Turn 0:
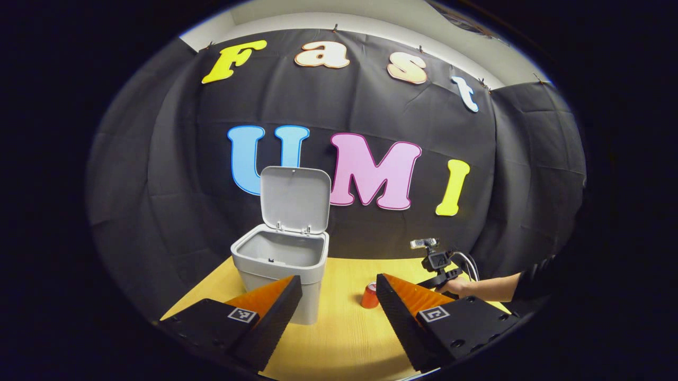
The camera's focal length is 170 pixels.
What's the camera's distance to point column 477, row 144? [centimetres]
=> 59.4 centimeters
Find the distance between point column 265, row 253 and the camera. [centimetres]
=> 46.0 centimeters
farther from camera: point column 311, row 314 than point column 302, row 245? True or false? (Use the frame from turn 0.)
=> false
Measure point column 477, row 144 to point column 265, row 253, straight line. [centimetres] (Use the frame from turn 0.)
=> 104.5 centimeters
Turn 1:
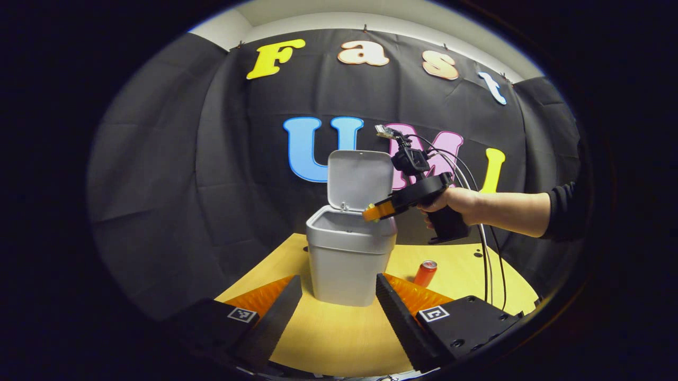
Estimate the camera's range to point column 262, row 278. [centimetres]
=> 49.1 centimeters
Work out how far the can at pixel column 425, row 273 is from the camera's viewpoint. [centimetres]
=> 44.4 centimeters
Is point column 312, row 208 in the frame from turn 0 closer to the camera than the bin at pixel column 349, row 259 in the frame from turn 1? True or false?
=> false
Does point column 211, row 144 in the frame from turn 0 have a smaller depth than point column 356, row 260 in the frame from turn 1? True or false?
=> false
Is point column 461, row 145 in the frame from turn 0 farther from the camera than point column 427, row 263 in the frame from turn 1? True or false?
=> true
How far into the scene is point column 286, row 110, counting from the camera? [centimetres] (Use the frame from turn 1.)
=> 62.0 centimeters
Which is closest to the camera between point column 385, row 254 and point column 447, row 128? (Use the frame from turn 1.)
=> point column 385, row 254
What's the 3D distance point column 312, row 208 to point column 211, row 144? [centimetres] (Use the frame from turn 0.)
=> 57.0 centimeters
